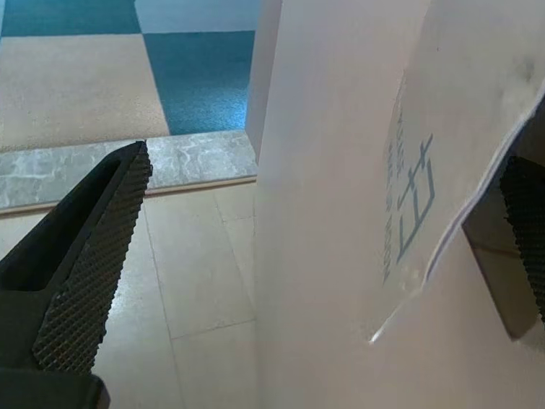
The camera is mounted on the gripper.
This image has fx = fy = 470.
**Let me know whether the spot at pixel (38,166) is farther from the camera than 2.7 m. Write 1 for yes and 0 for no.**
0

**Give me the direct distance from the spot at pixel (244,59) to the spot at pixel (216,367). (Unit: m) Roughly is fine.**
About 1.3 m

**The spot at pixel (216,367): less than 2 m from camera? Write 1 for yes and 0 for no.**
1

**the depth at the spot at pixel (12,214), in m? Roughly is fine.**
About 1.2 m

**which one is more distant the spot at pixel (77,152) or the spot at pixel (177,335)**
The spot at pixel (77,152)

**what depth is the spot at pixel (19,184) at
(Unit: m) Roughly is fine.**
About 1.3 m

**Depth of the spot at pixel (244,59) from the viewer, in m? Roughly is fine.**
About 1.9 m

**Could you work out the distance between the spot at pixel (77,152) and the spot at pixel (19,184), in m? Roughly is fine.**
About 0.2 m

